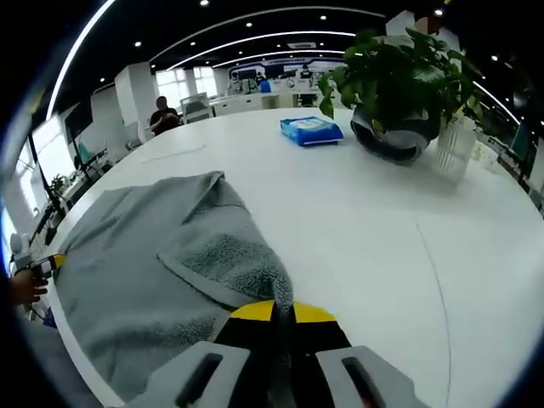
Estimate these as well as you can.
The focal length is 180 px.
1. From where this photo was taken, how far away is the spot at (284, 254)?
About 17 cm from the camera.
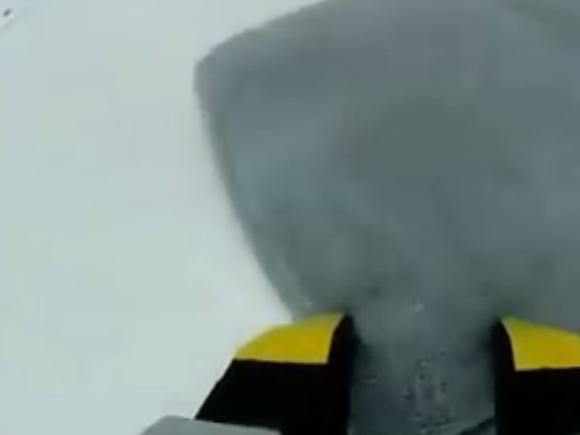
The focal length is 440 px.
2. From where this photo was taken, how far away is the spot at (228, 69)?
About 18 cm from the camera.
